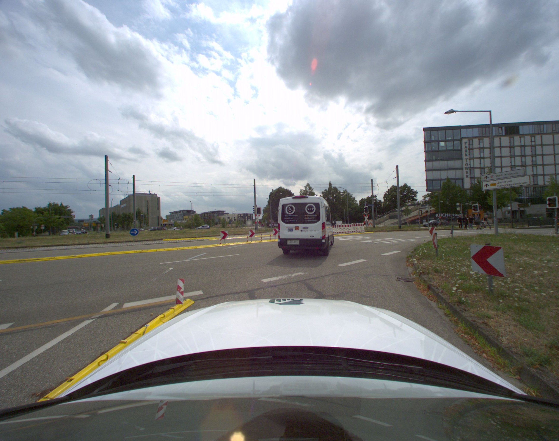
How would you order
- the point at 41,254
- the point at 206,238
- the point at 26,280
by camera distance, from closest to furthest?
the point at 26,280 → the point at 41,254 → the point at 206,238

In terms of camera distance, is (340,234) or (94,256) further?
(340,234)

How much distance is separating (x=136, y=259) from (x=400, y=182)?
30.1 metres

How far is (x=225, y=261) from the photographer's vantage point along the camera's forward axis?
25.2ft

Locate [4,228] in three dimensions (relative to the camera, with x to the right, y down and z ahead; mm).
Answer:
(-73505, 2314, 55160)

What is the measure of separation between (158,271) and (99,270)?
2099 mm

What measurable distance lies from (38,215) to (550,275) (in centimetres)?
9861

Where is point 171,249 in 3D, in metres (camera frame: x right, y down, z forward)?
(-6.10, 1.62, 11.39)

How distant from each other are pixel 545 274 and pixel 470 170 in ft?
252

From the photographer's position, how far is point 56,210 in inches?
2872

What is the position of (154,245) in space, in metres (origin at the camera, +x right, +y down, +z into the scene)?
(-8.55, 1.70, 13.90)

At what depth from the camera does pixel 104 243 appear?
1469cm

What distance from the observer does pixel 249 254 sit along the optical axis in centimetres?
935

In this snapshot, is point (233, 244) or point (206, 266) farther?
point (233, 244)

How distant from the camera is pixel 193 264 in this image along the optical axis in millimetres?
7456

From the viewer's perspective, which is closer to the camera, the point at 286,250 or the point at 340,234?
the point at 286,250

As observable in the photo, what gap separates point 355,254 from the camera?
8.92 meters

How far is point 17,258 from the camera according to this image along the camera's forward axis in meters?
8.94

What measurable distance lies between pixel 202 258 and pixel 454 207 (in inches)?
2353

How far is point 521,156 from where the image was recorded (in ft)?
201

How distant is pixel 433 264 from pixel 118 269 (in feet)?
30.7

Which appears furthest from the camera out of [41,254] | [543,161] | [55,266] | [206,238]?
[543,161]

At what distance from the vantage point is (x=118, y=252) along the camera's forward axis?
10447 millimetres
